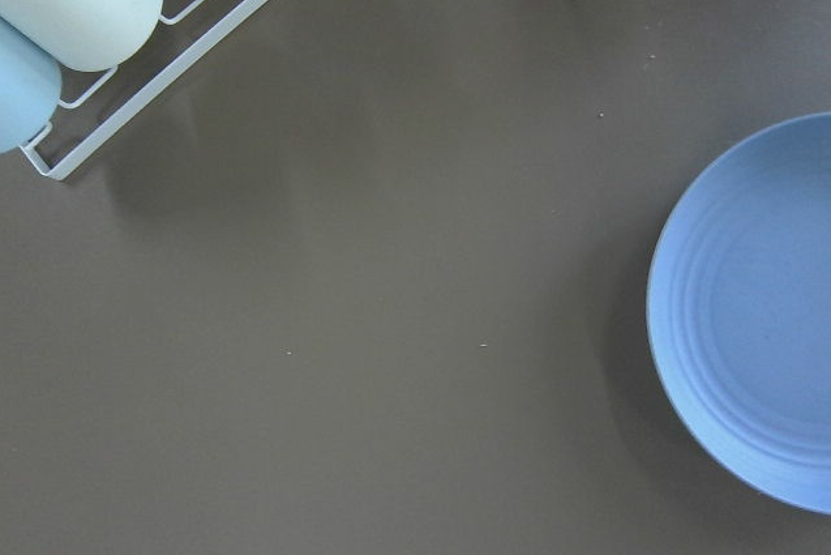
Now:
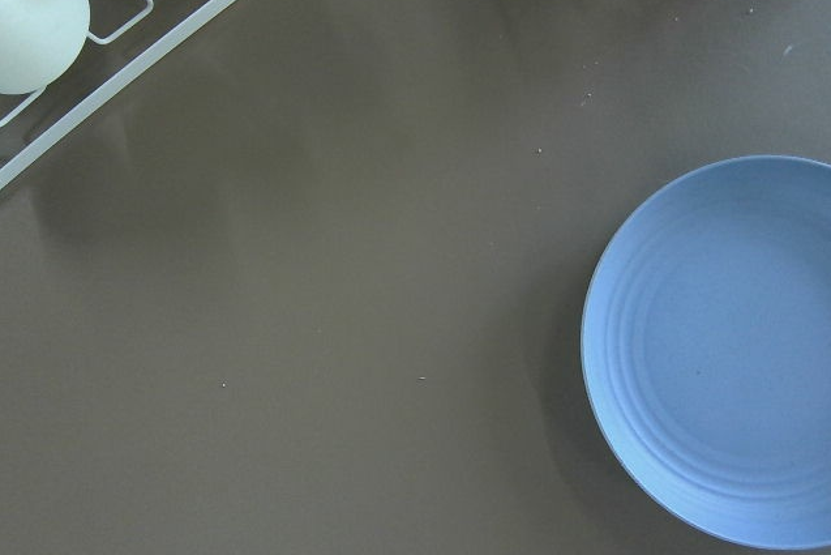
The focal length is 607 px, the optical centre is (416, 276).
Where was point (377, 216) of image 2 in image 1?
[437, 185]
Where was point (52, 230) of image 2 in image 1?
[126, 205]
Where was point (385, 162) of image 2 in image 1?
[444, 131]
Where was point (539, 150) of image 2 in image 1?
[600, 115]
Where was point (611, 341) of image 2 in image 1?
[676, 306]
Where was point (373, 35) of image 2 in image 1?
[431, 5]
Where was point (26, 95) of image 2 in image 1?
[102, 74]
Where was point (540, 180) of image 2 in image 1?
[602, 146]
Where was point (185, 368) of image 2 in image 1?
[254, 336]
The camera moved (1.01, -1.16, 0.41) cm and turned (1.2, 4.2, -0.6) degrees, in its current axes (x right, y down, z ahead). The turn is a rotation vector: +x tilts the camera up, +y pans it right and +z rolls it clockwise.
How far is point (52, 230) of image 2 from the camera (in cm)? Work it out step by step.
In image 1: (126, 205)
Lens distortion: small
With the camera's turn undone = (126, 205) rotated by (-1.2, -4.2, 0.6) degrees = (71, 212)
Parallax in x = 71 − 52 = 19 px
Pixels from centre = 71 − 416 = -345 px
Depth = (focal length × move right − pixels from centre × move ahead) / parallax = (607 × 1.01 − (-345) × 0.41) / 19 = (613.07 − (-141.45)) / 19 = 754.52 / 19 = 39.7 cm
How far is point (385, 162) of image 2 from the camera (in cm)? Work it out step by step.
In image 1: (444, 131)
Lens distortion: small
With the camera's turn undone = (444, 131) rotated by (-1.2, -4.2, 0.6) degrees = (401, 145)
Parallax in y = 145 − 162 = -17 px
Pixels from centre = 145 − 276 = -131 px
Depth = (focal length × move down − pixels from centre × move ahead) / parallax = (607 × (-1.16) − (-131) × 0.41) / (-17) = (-704.12 − (-53.71)) / (-17) = -650.41 / (-17) = 38.3 cm
